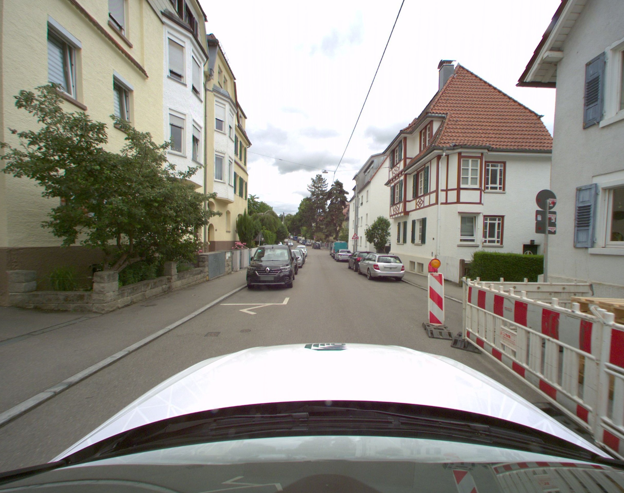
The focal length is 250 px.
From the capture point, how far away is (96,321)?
5.26 metres

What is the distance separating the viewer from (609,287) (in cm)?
532

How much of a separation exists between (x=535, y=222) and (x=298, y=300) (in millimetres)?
5972

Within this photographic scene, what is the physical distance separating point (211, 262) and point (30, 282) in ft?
19.6

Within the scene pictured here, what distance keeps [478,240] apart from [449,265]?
2764 millimetres

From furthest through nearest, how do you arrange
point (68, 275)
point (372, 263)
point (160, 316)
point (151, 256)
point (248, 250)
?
point (248, 250) → point (372, 263) → point (151, 256) → point (68, 275) → point (160, 316)

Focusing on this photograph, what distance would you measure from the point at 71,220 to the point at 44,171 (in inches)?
48.9

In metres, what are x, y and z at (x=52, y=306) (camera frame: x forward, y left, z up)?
(5.70, 5.63, -1.30)

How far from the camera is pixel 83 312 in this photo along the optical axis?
5.64 m

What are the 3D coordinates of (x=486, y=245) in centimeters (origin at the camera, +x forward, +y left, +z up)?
(1358, -976, 4)

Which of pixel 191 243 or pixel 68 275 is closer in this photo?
pixel 68 275

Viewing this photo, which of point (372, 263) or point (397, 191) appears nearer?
point (372, 263)

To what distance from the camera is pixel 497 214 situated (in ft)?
44.3

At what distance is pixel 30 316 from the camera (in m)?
5.27

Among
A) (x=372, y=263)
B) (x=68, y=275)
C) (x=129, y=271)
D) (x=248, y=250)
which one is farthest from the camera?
(x=248, y=250)

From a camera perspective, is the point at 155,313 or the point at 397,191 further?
the point at 397,191

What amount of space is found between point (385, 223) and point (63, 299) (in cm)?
2420

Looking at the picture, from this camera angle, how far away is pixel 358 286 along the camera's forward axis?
10550mm

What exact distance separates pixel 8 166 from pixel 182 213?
340cm

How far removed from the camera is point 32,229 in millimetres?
6163

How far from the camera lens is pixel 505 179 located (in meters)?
13.6

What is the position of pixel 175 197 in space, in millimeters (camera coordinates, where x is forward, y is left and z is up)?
(6245, 3309, 1178)

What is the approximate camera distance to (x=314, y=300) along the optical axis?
24.9 ft
